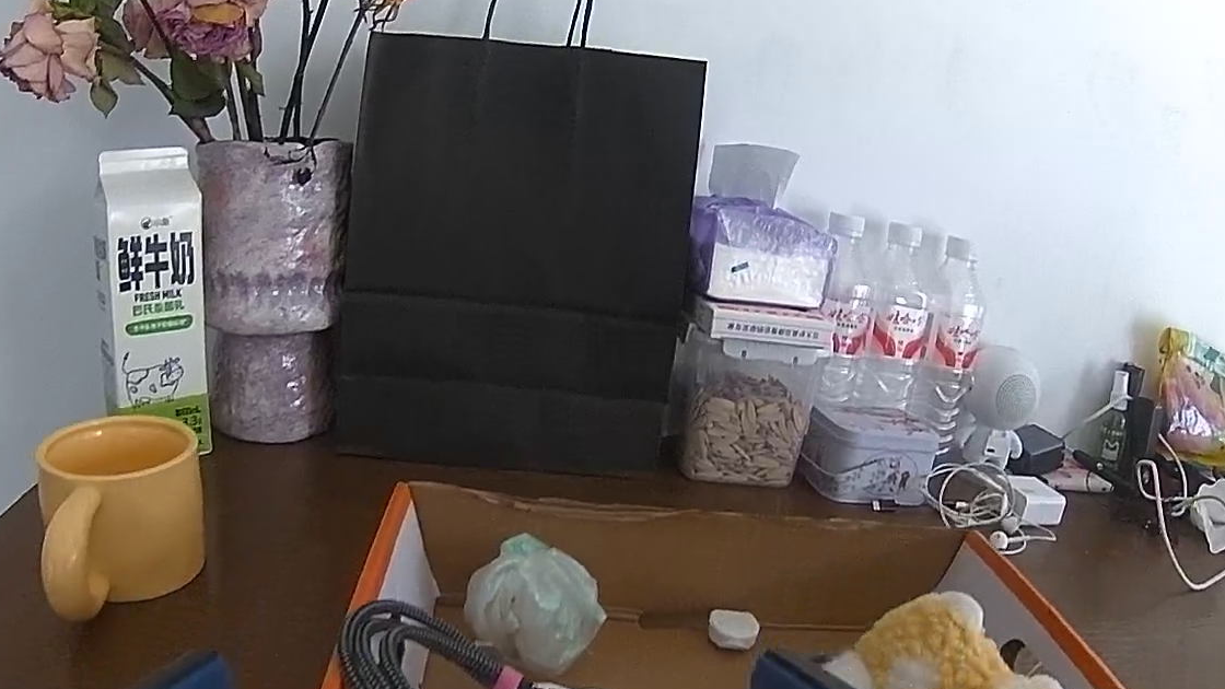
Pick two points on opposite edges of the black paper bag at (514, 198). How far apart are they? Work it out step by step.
Real size ≈ 24.9 cm
Endpoints: (352, 181), (688, 217)
Apparent size = √((688 - 352)² + (217 - 181)²) = 338 px
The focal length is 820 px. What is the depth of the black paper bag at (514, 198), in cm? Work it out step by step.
Distance from the camera = focal length · real size / apparent size = 820 · 24.9 / 338 = 60.4 cm
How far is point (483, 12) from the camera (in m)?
0.619
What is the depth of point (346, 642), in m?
0.270
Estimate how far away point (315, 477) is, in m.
0.594
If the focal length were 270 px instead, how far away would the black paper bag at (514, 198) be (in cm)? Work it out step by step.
Distance from the camera = focal length · real size / apparent size = 270 · 24.9 / 338 = 19.9 cm
